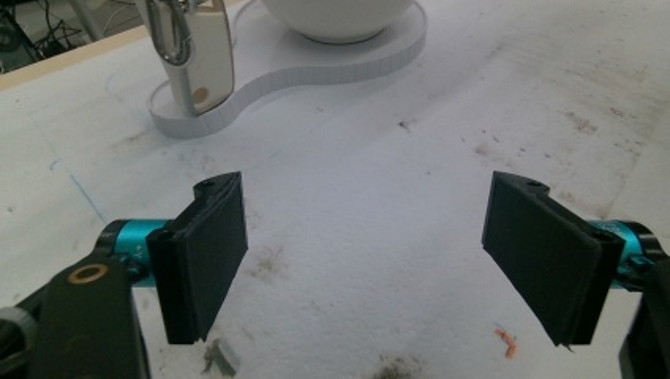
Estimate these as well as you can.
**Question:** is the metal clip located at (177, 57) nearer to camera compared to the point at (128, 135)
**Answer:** Yes

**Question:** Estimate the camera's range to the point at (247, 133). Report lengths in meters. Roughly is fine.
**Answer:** ~0.22m

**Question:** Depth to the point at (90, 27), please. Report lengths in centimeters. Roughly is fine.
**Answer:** ~139cm

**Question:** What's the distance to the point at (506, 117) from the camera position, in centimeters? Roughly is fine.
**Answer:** ~23cm

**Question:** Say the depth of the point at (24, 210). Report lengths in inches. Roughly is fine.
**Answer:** ~7in

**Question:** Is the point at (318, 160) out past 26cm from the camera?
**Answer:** No

